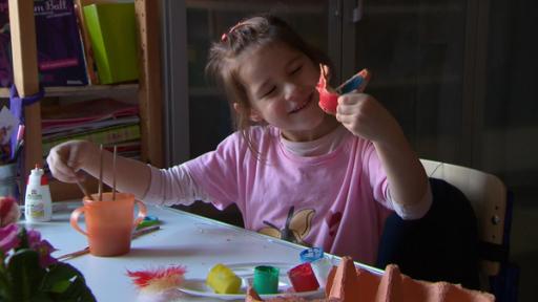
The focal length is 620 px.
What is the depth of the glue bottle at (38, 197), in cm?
124.3
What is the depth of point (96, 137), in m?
1.68
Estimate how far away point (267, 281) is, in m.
0.80
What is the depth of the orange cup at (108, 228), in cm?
97.5
